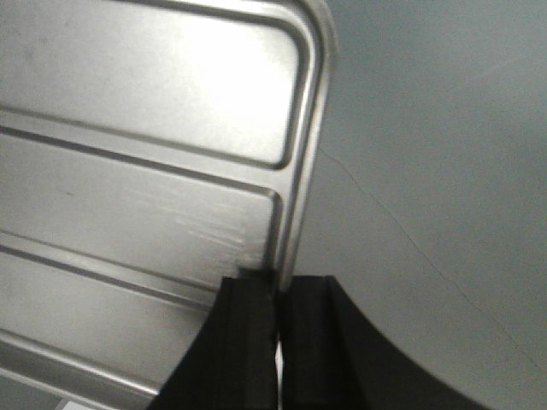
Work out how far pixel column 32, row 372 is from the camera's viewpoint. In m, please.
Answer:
Pixel column 32, row 372 sits about 0.142 metres away.
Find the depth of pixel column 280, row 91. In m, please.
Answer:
Depth: 0.107 metres.
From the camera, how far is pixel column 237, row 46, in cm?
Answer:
Somewhere near 10.7 centimetres.
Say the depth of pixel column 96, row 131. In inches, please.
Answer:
4.7 inches from the camera.
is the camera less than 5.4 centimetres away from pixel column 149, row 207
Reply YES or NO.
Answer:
NO.
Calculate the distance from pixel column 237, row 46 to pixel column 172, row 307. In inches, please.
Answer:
I'd say 3.1 inches.
